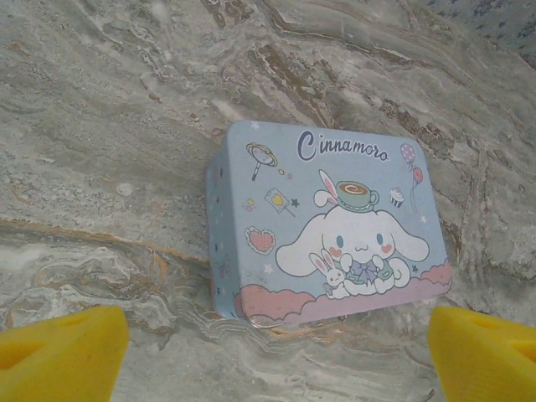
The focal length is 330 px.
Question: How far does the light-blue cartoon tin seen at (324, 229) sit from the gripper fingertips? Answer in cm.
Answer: 13.3

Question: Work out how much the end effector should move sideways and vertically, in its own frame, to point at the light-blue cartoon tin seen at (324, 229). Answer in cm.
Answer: 3.5 to the right, then 4.2 down

